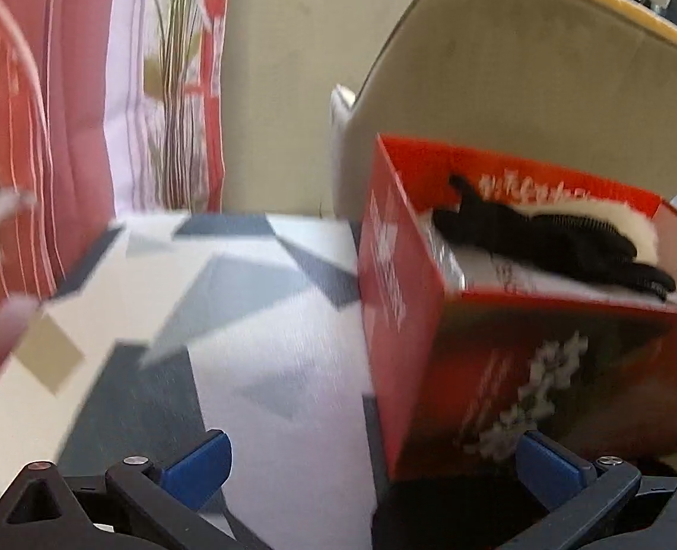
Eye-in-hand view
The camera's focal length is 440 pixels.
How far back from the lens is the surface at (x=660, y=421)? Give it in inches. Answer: 8.2 inches
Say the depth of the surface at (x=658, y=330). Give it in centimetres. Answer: 16.9 centimetres
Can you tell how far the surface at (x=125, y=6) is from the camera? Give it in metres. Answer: 0.377 metres
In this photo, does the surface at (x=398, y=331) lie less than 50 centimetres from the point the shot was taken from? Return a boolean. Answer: true
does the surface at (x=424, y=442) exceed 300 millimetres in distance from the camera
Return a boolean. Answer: false
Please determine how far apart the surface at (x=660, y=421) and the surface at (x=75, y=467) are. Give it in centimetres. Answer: 35.3 centimetres
